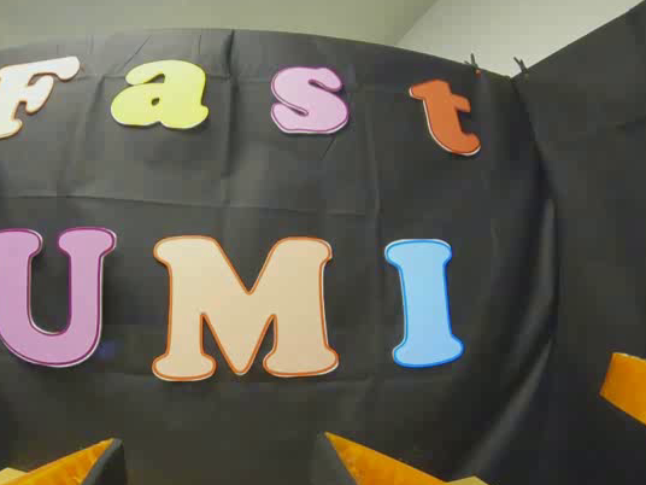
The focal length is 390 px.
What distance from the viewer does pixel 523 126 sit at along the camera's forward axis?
958 millimetres

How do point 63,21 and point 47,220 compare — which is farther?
point 63,21

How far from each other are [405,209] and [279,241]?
284 mm

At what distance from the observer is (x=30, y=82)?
0.642m

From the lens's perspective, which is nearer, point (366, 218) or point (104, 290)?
point (104, 290)

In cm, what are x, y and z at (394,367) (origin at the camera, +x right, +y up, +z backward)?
(15.3, -27.2, -72.5)

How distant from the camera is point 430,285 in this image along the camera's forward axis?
2.543ft

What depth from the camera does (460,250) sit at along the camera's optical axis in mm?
818

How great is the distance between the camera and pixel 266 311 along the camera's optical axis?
0.672 metres

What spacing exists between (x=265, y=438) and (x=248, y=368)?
16.3 cm

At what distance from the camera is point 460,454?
73.4 cm

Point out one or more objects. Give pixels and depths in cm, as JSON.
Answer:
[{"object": "black cloth wall", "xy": [222, 183], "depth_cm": 70.1}]

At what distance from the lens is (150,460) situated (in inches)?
22.23

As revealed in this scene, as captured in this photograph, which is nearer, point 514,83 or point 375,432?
point 375,432

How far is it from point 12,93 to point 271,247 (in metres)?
0.737

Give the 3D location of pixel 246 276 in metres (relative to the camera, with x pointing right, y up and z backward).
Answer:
(-0.137, -0.070, -0.680)

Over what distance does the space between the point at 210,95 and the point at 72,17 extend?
1989 mm

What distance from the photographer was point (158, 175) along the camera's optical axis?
2.196 feet
